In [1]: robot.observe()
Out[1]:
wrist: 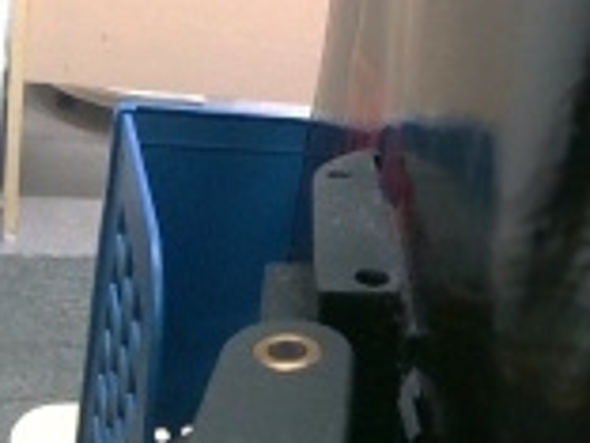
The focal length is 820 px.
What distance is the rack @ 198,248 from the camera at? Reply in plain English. Its depth is about 276 millimetres.
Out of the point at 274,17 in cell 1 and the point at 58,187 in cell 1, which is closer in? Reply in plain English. The point at 274,17 in cell 1 is closer to the camera.
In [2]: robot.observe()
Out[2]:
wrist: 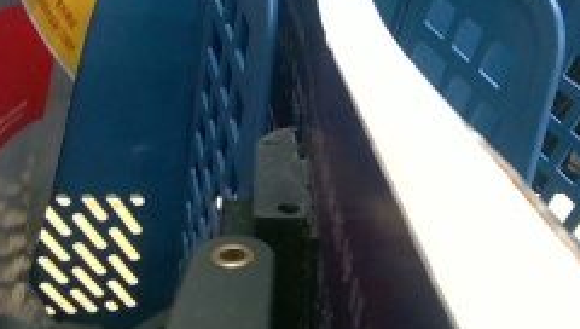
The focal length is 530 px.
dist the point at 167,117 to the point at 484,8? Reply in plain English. About 129 millimetres apart.
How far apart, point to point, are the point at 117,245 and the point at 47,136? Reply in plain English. Close to 78 millimetres.
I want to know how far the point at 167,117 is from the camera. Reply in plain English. It's 220 millimetres away.
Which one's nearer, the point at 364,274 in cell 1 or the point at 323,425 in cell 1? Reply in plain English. I'd say the point at 323,425 in cell 1.
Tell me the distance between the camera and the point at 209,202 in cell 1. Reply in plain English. Depth: 268 millimetres.
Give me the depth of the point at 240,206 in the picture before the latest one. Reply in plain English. Maybe 273 millimetres.
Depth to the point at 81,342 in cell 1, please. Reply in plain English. It's about 1424 millimetres away.
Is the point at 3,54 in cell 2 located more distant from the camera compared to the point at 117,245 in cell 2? no
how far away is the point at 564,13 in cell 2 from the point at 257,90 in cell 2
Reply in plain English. 187 millimetres or so.
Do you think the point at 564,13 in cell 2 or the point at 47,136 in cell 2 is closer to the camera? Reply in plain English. The point at 47,136 in cell 2 is nearer the lens.
